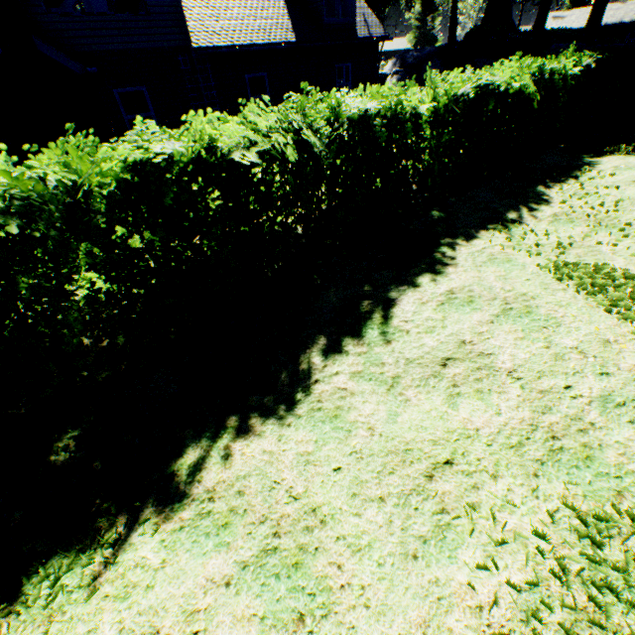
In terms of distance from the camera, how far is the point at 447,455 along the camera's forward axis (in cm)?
310

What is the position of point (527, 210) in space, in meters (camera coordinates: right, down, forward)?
(4.54, -2.31, 6.88)

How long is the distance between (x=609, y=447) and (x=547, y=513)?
0.95 meters

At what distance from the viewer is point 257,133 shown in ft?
14.8

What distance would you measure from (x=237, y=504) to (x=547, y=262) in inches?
229

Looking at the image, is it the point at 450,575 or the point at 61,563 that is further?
the point at 61,563

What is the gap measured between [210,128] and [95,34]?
994 centimetres

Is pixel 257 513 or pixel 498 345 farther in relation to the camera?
pixel 498 345

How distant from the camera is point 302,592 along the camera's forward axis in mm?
2346

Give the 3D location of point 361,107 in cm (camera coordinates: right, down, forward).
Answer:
(70, -333, 503)

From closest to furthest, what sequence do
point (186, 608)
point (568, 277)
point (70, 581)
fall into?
point (186, 608) → point (70, 581) → point (568, 277)

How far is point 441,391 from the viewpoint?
3676 millimetres

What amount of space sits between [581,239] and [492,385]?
4519 mm

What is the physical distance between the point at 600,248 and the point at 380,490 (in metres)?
6.10

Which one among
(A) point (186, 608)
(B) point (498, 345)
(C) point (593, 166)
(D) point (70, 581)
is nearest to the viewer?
(A) point (186, 608)

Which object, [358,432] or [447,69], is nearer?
[358,432]

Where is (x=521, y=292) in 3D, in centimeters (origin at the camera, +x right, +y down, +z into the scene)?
(295, -37, 459)

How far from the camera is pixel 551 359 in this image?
3684mm

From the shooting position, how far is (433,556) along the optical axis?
2496 millimetres

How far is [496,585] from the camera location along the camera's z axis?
7.56 feet

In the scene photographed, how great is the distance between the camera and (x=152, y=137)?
356cm

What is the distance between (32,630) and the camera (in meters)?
2.36

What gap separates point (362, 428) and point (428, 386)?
0.96 meters
